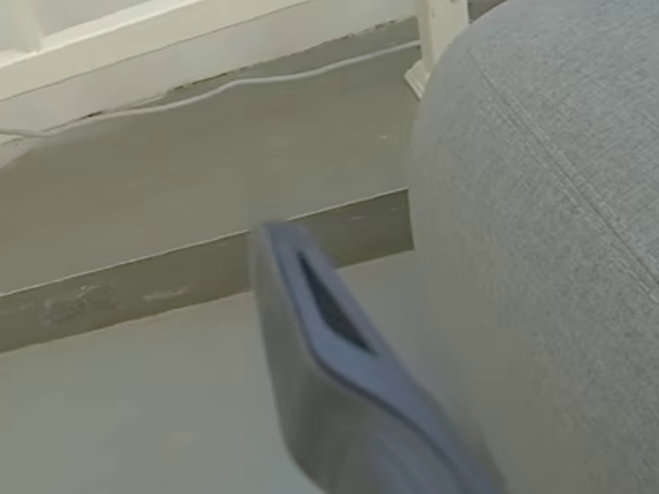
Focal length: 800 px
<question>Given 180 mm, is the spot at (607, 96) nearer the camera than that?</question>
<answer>no</answer>
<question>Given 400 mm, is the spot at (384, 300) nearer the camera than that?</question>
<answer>no</answer>
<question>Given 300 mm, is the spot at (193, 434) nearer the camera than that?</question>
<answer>no</answer>
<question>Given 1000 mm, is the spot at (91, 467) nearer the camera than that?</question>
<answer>yes</answer>
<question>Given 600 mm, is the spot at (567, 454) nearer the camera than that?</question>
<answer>yes</answer>
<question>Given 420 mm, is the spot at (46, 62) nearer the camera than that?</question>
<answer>no</answer>
